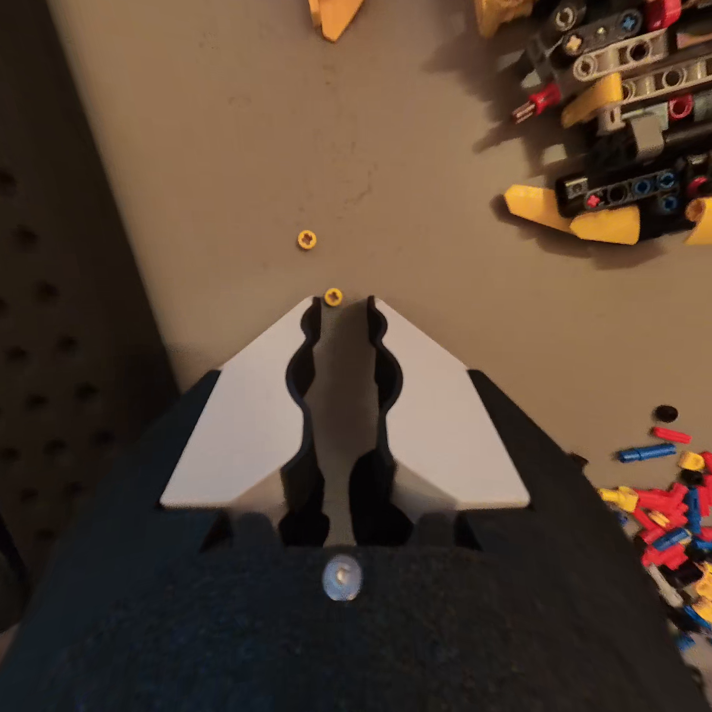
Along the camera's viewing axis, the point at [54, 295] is 14 cm out.
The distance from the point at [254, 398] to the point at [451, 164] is 12 cm.
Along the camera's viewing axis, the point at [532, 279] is 15 cm out.
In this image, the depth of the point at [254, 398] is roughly 9 cm.
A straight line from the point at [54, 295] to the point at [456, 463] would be 16 cm long.
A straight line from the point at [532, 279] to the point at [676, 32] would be 8 cm long.
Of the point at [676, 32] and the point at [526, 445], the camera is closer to the point at [526, 445].
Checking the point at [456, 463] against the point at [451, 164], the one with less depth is the point at [456, 463].
